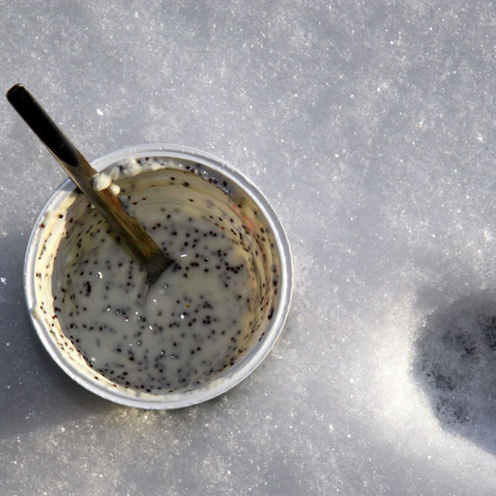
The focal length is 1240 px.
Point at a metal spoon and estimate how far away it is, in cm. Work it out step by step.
Pixel: (86, 183)
Opposite edges: (12, 86), (161, 271)
Apparent span = √((161 − 12)² + (271 − 86)²) = 238 px
Physical span ≈ 7.9 cm
Depth = focal length × physical span / apparent span = 1240 × 7.9 / 238 = 41.2 cm
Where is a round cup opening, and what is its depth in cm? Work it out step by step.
Pixel: (185, 299)
Opposite edges: (42, 341), (279, 222)
Apparent span = √((279 − 42)² + (341 − 222)²) = 265 px
Physical span ≈ 9.8 cm
Depth = focal length × physical span / apparent span = 1240 × 9.8 / 265 = 45.9 cm
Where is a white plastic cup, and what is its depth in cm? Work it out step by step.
Pixel: (79, 205)
Opposite edges: (25, 291), (292, 270)
Apparent span = √((292 − 25)² + (291 − 270)²) = 268 px
Physical span ≈ 9.4 cm
Depth = focal length × physical span / apparent span = 1240 × 9.4 / 268 = 43.5 cm
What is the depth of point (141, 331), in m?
0.462
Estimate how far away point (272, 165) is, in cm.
47.2
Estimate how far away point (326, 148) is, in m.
0.472
